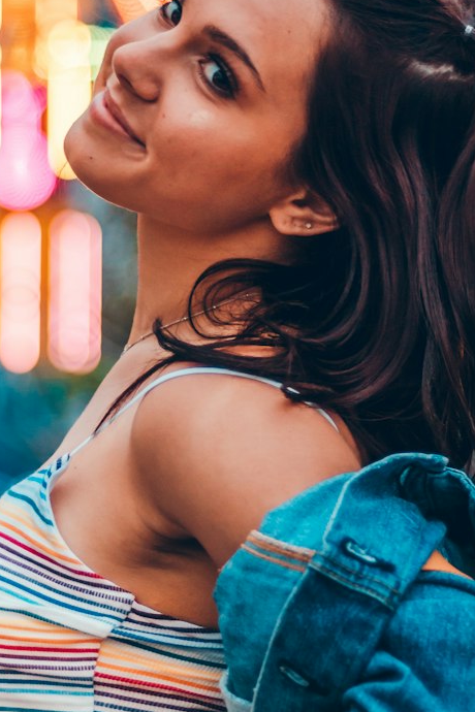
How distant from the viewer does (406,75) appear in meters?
1.32

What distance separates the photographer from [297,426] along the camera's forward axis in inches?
46.6

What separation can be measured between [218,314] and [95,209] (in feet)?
77.4

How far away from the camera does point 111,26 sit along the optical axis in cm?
1941

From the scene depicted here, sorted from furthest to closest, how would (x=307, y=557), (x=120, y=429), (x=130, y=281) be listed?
(x=130, y=281)
(x=120, y=429)
(x=307, y=557)

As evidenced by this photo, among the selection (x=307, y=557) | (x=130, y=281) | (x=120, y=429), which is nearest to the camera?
(x=307, y=557)

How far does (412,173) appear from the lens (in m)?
1.32

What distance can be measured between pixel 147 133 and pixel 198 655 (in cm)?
50

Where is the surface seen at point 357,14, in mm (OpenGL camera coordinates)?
(116, 327, -1328)

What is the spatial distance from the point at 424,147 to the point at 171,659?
21.1 inches

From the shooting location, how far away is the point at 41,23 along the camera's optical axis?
1756 centimetres

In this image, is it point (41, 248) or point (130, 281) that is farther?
point (130, 281)

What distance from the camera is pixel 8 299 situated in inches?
720

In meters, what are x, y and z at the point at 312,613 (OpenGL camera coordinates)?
(0.06, -0.20, -1.08)

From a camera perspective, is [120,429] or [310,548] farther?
[120,429]

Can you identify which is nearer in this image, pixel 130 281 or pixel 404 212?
pixel 404 212

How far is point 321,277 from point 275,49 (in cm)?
24

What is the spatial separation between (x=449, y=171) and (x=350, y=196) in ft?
0.33

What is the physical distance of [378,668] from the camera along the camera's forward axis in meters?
1.08

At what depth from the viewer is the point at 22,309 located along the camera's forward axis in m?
18.3

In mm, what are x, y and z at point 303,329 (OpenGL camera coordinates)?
(62, 25, -1337)

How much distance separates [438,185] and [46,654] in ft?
1.88

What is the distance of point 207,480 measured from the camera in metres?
1.15
